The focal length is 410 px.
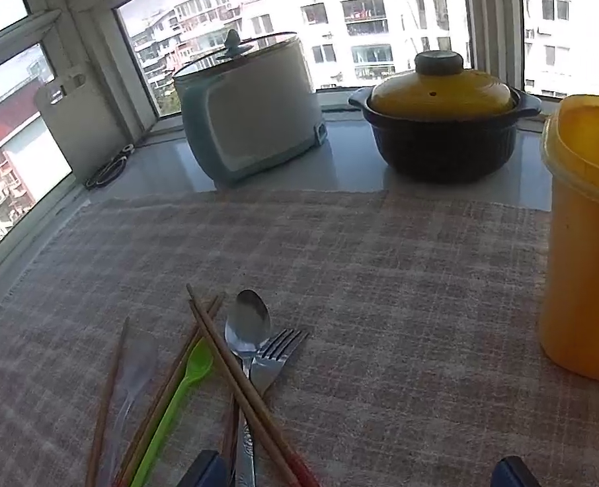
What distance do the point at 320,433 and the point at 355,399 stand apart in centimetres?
3.0

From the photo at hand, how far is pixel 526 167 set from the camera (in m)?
0.385

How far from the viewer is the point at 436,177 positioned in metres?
0.386

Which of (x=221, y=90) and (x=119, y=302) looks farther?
(x=221, y=90)

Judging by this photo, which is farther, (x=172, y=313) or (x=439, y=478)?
(x=172, y=313)

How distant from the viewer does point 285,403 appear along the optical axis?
243mm

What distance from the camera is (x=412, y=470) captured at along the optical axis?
0.185 m

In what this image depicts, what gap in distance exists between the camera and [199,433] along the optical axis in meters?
0.243

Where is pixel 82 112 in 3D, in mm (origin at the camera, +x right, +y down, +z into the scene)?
(-434, -286, 709)

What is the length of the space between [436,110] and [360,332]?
0.213 m

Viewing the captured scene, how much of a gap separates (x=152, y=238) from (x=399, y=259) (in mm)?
293

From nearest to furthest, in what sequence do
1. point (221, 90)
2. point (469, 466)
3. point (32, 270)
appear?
point (469, 466)
point (221, 90)
point (32, 270)

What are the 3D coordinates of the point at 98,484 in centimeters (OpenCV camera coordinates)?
(-15.4, 16.0, 23.1)

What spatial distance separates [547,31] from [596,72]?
0.085m

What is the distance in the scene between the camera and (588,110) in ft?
0.608

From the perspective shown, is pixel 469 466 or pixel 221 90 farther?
pixel 221 90

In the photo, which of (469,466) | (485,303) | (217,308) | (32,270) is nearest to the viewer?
(469,466)

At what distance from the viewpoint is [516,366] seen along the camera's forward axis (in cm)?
21.6

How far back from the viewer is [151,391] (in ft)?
0.930

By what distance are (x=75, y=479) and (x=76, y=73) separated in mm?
741

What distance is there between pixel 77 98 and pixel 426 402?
0.813 metres

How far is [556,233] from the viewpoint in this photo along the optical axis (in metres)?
0.170

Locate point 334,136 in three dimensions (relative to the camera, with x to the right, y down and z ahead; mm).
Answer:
(43, -148, 545)
